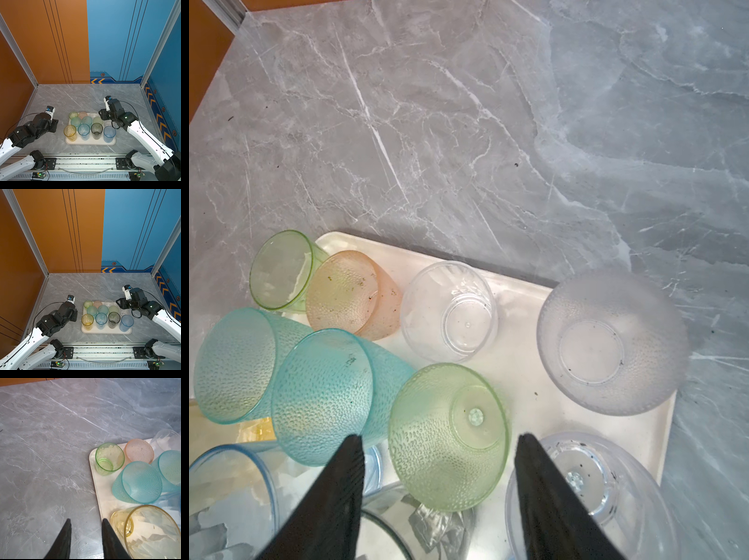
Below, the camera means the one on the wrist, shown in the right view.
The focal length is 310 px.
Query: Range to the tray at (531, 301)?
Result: Around 0.30 meters.
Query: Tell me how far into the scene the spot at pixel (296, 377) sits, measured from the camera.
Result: That's 0.21 meters.
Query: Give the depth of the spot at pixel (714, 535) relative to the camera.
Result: About 0.23 meters.
